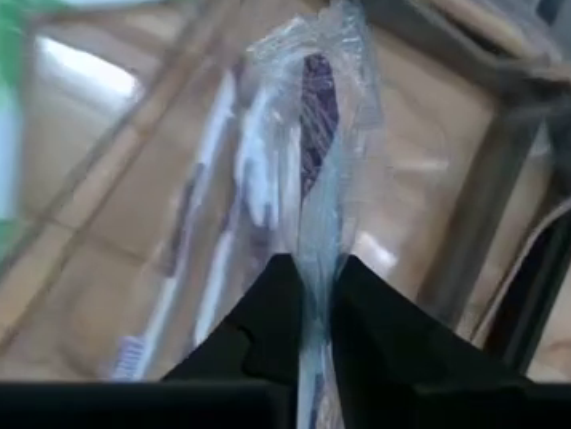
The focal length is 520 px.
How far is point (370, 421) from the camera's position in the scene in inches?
2.96

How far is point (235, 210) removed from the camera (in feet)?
0.88

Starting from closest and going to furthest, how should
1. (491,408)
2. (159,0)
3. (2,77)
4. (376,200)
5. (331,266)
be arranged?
(491,408) < (331,266) < (2,77) < (159,0) < (376,200)

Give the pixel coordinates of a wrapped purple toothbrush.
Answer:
(317, 138)

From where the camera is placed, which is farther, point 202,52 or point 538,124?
point 538,124

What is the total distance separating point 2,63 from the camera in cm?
22.4

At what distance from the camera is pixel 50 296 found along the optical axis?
10.42 inches

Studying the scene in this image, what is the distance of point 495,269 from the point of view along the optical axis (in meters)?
0.32

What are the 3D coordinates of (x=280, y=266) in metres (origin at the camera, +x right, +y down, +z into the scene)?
(-0.001, 0.010, 0.099)

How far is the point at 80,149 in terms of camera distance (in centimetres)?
26.2

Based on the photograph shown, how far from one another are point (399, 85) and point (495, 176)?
0.256 ft

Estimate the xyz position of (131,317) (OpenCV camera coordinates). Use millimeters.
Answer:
(-81, 54, 274)

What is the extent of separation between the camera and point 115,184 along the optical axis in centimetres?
26.7

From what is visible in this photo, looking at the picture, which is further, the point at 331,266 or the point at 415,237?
the point at 415,237

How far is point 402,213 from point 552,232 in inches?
3.71

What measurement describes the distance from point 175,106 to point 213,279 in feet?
0.31

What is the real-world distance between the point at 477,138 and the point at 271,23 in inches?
5.65

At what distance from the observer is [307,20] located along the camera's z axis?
28.2 centimetres
